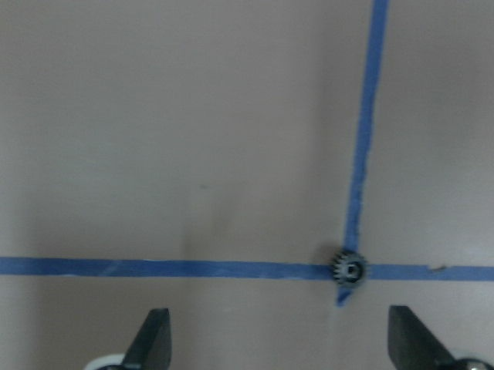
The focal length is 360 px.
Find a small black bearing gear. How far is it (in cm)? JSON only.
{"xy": [349, 265], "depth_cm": 21.9}
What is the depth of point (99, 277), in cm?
20.3
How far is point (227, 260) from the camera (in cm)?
21.2
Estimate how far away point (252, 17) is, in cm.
20.2
